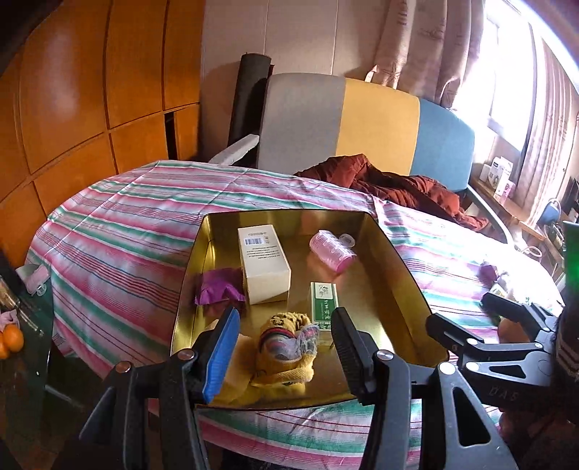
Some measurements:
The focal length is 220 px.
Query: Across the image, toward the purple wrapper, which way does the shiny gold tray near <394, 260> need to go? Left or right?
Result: left
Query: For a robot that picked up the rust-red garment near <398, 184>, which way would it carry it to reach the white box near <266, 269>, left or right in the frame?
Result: left
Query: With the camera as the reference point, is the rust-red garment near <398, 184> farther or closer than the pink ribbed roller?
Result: farther
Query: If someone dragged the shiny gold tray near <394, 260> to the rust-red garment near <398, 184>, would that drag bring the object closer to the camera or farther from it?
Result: farther
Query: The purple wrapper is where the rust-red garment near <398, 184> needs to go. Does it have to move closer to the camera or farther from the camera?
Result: closer
